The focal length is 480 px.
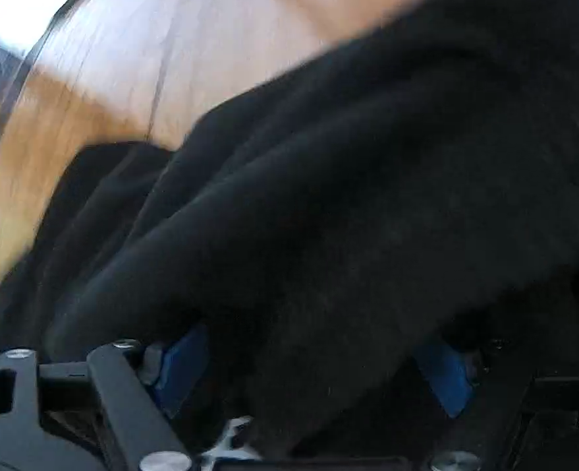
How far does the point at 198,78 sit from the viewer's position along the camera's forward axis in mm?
559

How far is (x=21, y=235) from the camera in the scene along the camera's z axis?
0.786 m

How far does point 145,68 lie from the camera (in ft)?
2.323

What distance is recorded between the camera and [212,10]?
2.109ft

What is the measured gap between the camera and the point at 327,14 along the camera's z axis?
1.444 feet

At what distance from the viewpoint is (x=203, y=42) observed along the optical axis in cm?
60.7

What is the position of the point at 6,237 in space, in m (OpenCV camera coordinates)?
(-0.549, 0.009, 0.858)

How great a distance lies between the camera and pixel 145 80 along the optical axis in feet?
2.247

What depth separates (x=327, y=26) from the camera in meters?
0.431

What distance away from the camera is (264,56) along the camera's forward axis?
0.478m
